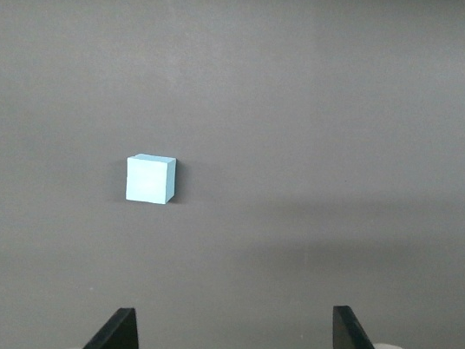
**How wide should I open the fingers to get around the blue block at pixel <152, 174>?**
68 mm

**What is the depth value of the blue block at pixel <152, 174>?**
487 mm

